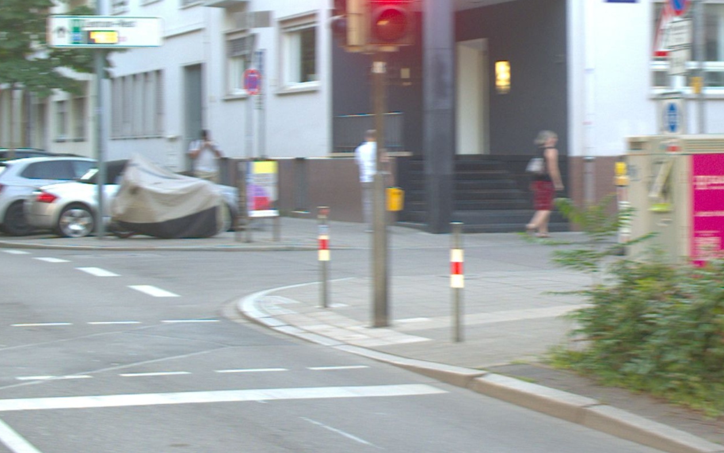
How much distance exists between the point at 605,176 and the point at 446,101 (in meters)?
5.61

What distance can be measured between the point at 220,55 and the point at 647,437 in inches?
1445

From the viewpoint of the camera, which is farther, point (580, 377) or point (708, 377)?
point (580, 377)

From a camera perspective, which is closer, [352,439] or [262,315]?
[352,439]

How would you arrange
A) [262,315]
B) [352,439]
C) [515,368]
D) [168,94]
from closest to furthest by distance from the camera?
[352,439] → [515,368] → [262,315] → [168,94]

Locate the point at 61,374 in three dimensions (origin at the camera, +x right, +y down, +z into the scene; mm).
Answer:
(-2114, 1031, 13948)

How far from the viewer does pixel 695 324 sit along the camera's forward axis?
460 inches

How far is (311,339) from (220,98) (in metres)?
31.3

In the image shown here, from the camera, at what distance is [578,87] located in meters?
33.5

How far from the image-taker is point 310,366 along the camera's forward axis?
1473cm

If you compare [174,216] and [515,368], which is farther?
[174,216]

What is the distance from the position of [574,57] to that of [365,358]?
1924 cm

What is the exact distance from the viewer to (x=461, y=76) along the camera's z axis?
3241 cm

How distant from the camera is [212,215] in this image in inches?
1261

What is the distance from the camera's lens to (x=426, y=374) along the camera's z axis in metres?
14.2

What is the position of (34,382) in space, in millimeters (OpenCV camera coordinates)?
(-2228, 1053, 13521)

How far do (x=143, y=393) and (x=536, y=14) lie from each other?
76.3 feet

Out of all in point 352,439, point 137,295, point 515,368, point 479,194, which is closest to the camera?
point 352,439

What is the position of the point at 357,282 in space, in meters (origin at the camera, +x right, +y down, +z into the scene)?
(-0.06, 0.61, 21.77)

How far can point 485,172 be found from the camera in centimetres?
3547

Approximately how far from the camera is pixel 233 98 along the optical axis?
45543 millimetres

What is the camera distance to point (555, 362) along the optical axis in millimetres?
13905

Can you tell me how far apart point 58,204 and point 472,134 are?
8.54 meters
